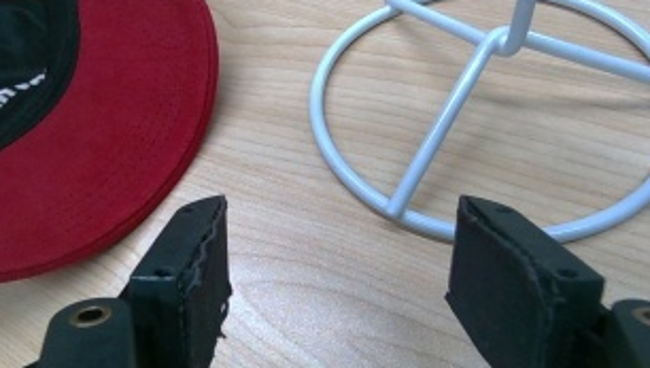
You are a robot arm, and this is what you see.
Query: Depth of the cap @ (96, 158) from the viewer?
Result: 17.8 centimeters or so.
